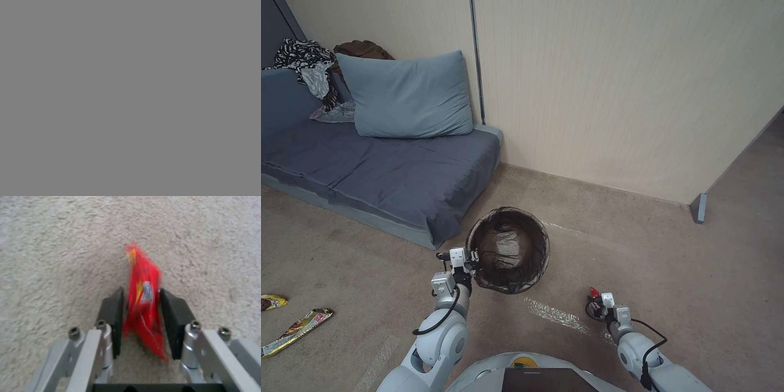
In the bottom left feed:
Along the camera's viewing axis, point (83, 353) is 6.6 centimeters out.
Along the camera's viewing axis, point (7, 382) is 11.3 centimeters out.
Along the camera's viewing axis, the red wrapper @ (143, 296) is 11.6 centimeters out.
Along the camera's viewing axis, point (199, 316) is 14.1 centimeters out.
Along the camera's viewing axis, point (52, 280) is 14.1 centimeters out.
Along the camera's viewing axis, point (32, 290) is 13.6 centimeters out.
